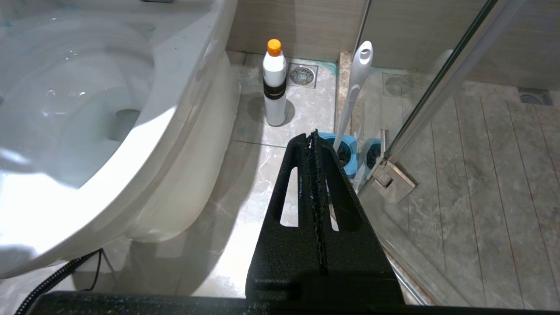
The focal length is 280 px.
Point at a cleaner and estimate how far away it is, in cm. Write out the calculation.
Pixel: (274, 66)
Opposite edges: (263, 82), (286, 82)
Apparent size = 286 - 263 = 23 px
True size: about 5.5 cm
Distance = focal length * true size / apparent size = 280 * 5.5 / 23 = 67.0 cm
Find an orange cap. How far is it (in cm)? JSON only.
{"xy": [274, 45], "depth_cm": 62.6}
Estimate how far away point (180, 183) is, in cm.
60.9
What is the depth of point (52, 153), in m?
0.502
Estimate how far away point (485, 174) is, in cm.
30.1
